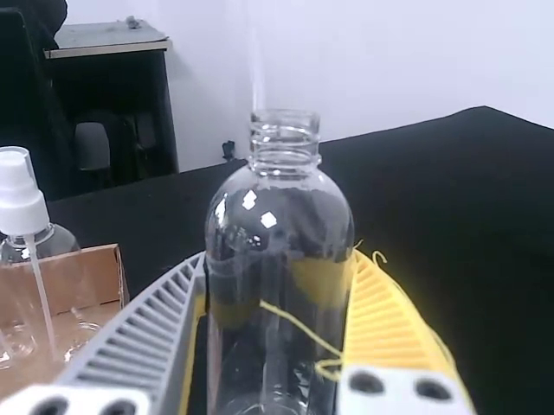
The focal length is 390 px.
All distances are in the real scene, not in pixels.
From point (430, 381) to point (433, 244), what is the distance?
340mm

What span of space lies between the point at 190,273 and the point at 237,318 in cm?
2.0

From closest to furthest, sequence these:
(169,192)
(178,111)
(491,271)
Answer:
1. (491,271)
2. (169,192)
3. (178,111)

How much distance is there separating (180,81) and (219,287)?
1.50 meters

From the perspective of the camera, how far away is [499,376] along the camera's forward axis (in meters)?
0.26

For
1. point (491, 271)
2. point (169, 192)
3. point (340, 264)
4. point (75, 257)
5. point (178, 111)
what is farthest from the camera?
point (178, 111)

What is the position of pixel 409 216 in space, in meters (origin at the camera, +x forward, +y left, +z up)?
(0.436, -0.158, -0.016)

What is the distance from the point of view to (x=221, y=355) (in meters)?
0.12

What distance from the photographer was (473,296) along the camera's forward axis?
324 millimetres

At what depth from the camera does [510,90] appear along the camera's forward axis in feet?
2.49

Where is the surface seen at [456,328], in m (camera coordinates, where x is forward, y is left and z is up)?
(0.296, -0.142, -0.094)

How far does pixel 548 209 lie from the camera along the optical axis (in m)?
0.44

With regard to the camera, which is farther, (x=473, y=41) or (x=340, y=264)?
(x=473, y=41)

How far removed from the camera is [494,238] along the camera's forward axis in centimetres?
39.7

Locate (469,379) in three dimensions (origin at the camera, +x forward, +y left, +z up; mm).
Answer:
(257, -132, -116)

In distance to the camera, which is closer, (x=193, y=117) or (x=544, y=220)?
(x=544, y=220)

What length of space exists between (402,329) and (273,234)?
0.125 feet

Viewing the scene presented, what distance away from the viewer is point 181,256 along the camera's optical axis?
378mm

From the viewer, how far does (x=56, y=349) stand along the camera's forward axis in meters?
0.26

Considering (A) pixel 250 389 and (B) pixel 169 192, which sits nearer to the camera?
(A) pixel 250 389

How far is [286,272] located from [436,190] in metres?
0.44

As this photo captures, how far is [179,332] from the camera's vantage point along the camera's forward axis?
0.314 feet

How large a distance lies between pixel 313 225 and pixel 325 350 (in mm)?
36
